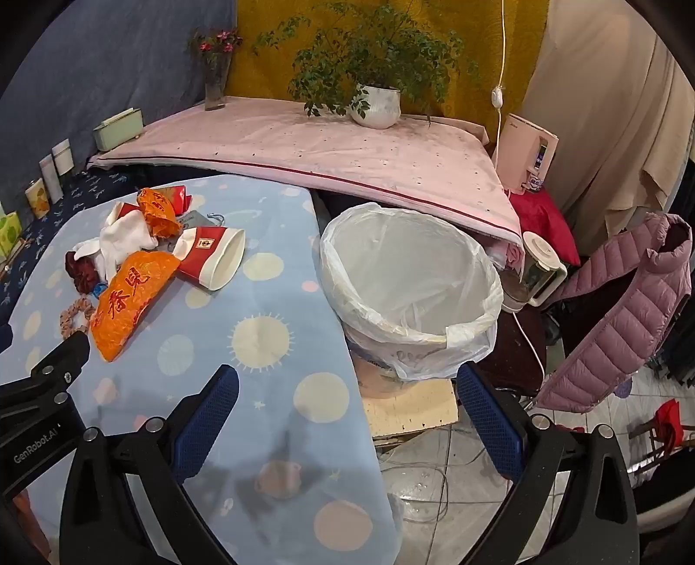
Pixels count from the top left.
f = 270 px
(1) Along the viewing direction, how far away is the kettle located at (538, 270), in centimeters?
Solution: 58.6 cm
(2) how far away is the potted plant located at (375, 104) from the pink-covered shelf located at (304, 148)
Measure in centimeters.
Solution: 30.6 cm
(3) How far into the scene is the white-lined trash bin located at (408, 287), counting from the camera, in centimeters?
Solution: 51.3 cm
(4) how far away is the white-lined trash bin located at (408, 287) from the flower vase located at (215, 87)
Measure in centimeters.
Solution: 116.4 cm
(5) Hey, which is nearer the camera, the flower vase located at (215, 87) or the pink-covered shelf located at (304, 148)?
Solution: the pink-covered shelf
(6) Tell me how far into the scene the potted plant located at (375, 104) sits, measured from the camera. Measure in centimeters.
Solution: 64.2 cm
